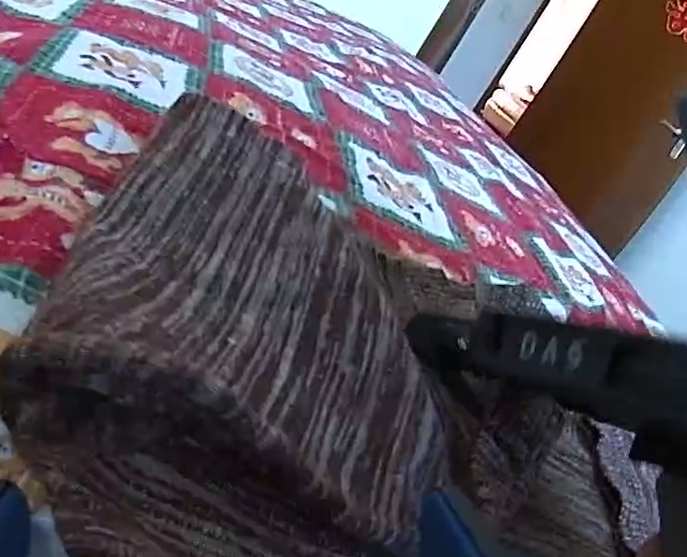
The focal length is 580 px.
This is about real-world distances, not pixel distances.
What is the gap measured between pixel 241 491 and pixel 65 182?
13.6 centimetres

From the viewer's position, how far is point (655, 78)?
7.074 ft

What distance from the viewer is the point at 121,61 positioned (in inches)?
12.16

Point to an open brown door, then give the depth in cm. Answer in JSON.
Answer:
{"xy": [677, 76], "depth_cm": 205.8}

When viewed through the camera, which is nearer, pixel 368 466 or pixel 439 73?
pixel 368 466

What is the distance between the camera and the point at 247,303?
15.0 centimetres

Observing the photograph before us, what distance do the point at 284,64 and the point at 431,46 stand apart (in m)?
2.05

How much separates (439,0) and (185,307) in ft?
7.92

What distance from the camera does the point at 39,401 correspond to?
107mm

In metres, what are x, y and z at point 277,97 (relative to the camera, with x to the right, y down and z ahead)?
(-0.043, -0.130, 0.394)

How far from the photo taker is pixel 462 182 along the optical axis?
0.51 meters

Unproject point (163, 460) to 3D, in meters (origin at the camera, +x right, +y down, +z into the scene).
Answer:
(-0.039, 0.040, 0.116)

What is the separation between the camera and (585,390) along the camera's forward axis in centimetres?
12.7

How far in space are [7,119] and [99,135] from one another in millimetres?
43

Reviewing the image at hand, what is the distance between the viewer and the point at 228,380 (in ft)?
0.41

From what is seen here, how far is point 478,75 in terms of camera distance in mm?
4180

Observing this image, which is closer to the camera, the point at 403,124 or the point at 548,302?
the point at 548,302

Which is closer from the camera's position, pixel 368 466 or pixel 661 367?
pixel 661 367
